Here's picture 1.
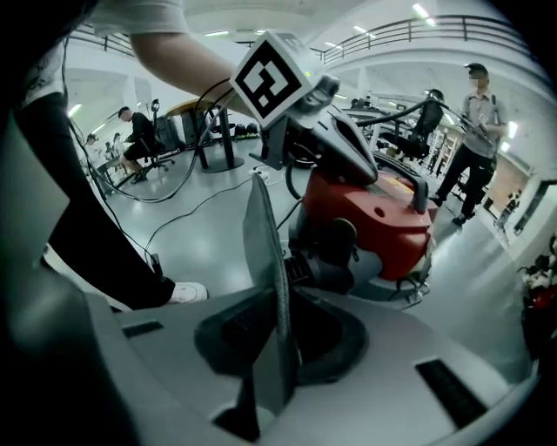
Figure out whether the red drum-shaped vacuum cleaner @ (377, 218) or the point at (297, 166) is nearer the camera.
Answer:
Going with the red drum-shaped vacuum cleaner @ (377, 218).
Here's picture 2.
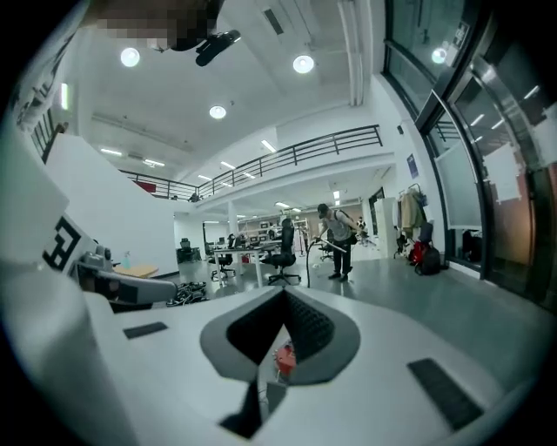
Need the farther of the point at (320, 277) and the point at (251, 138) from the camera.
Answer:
The point at (251, 138) is the farther one.
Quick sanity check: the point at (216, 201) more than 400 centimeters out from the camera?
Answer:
Yes
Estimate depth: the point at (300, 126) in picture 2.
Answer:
It's about 409.7 centimeters away.
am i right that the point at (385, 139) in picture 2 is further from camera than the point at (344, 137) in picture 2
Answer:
No
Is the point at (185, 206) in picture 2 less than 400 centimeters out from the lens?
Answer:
No
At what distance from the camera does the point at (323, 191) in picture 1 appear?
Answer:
16.7 centimeters.
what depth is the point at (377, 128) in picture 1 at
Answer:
Estimated at 126.0 centimeters.
